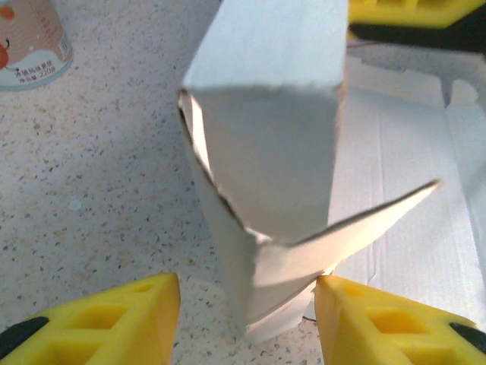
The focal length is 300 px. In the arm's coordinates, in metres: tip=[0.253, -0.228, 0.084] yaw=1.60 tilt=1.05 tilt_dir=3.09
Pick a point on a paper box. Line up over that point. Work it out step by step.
Paper box: pixel (262, 95)
Where the gripper would land: (228, 322)
Gap right in the picture ≈ -0.007 m, after correcting for the viewing angle (in raw pixels, the point is right of the landing spot)
Gap up in the picture ≈ 0.016 m
Picture right, in the arm's axes = (cos(yaw), sin(yaw)) = (cos(1.60), sin(1.60)) = (-0.029, 1.000)
Picture up, in the arm's axes = (-sin(yaw), cos(yaw)) = (-1.000, -0.029)
Move = gap right × picture right + gap up × picture up = -0.007 × (-0.029, 1.000) + 0.016 × (-1.000, -0.029) = (-0.016, -0.007) m
Target = tip + move = (0.253, -0.228) + (-0.016, -0.007) = (0.237, -0.235) m
Distance to move = √((-0.016)² + (-0.007)²) = 0.017 m
Lined up before moving (within 0.02 m)? 0.017 < 0.02, so yes
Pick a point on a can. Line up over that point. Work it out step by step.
Can: pixel (36, 49)
Where the gripper would land: (228, 322)
Gap right in the picture ≈ -0.143 m
Gap up in the picture ≈ 0.164 m
Picture right, in the arm's axes = (cos(yaw), sin(yaw)) = (cos(1.60), sin(1.60)) = (-0.029, 1.000)
Picture up, in the arm's axes = (-sin(yaw), cos(yaw)) = (-1.000, -0.029)
Move = gap right × picture right + gap up × picture up = -0.143 × (-0.029, 1.000) + 0.164 × (-1.000, -0.029) = (-0.160, -0.148) m
Target = tip + move = (0.253, -0.228) + (-0.160, -0.148) = (0.093, -0.376) m
Distance to move = √((-0.160)² + (-0.148)²) = 0.218 m
Lined up before moving (within 0.02 m)? 0.218 ≥ 0.02, so no
